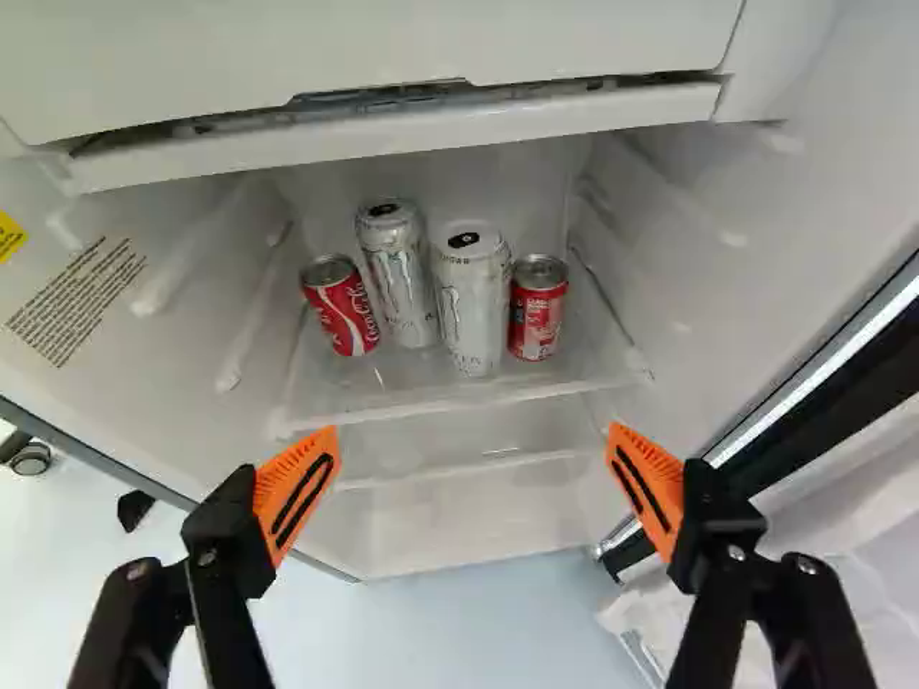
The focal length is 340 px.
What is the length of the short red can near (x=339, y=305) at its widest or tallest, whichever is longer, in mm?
roughly 110 millimetres
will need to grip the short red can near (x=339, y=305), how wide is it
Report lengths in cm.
roughly 5.1 centimetres
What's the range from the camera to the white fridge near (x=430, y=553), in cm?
roughly 59.9 centimetres
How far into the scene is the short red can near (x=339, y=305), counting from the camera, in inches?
roughly 13.4 inches
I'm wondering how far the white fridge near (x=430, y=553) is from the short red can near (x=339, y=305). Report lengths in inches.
roughly 18.7 inches
